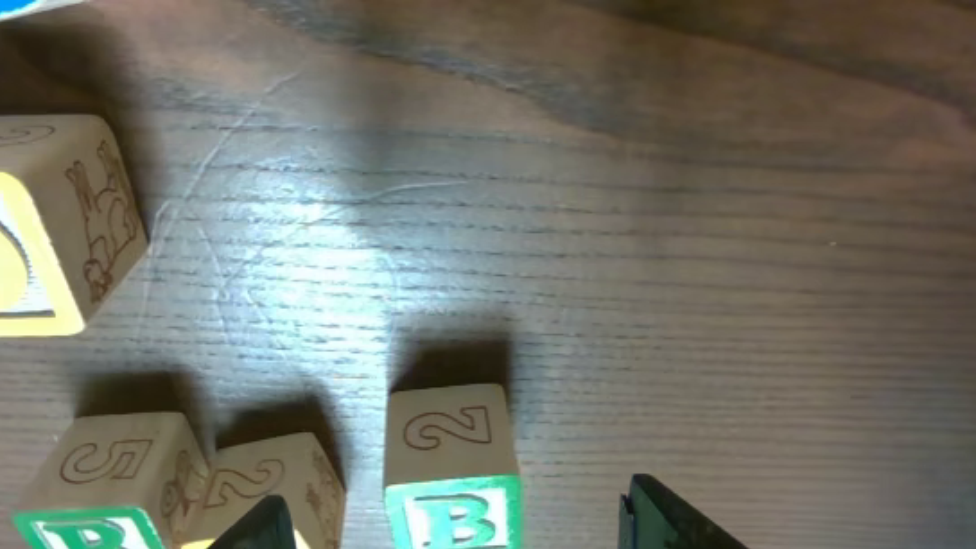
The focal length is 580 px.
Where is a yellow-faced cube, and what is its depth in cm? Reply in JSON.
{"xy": [8, 223], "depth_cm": 8.8}
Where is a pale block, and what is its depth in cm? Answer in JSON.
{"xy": [103, 517], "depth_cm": 12.8}
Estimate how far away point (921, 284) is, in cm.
13.7
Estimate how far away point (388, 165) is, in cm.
11.6
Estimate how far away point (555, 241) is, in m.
0.13
